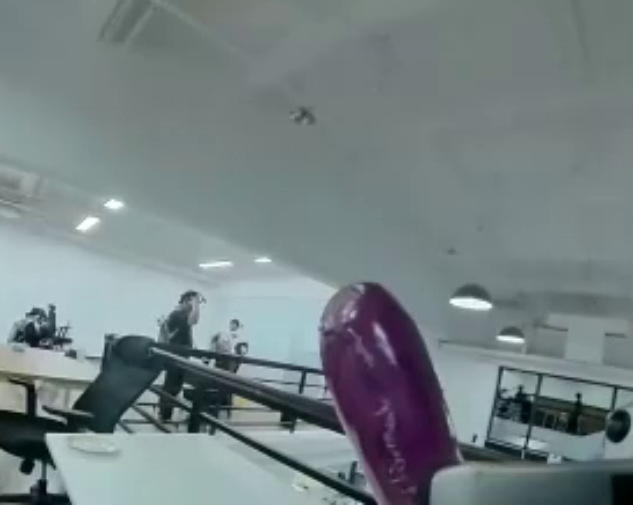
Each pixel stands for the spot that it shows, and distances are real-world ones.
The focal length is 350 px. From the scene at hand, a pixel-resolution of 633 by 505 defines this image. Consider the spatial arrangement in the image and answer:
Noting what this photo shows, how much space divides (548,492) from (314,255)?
4.271m

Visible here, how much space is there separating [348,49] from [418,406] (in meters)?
2.999

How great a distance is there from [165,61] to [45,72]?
1032 mm

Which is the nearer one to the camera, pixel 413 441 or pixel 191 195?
pixel 413 441

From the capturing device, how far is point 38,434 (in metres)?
1.090

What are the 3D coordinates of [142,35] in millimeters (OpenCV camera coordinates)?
(-1316, -1867, 2600)

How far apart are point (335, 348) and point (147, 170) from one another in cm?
311.9

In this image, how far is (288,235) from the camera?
4.035 metres

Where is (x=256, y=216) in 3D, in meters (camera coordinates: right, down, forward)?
(-0.617, -0.386, 3.694)

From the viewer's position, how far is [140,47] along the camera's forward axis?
270.6 cm

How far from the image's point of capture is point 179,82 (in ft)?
9.837

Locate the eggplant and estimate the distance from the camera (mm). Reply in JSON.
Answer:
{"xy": [386, 413], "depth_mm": 127}

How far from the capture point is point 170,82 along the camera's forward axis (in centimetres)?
293.4

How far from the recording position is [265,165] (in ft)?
11.844

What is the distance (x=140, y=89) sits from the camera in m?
2.748

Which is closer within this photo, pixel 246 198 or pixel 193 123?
pixel 193 123

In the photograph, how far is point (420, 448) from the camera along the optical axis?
11.9 cm

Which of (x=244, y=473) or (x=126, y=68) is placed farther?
(x=126, y=68)
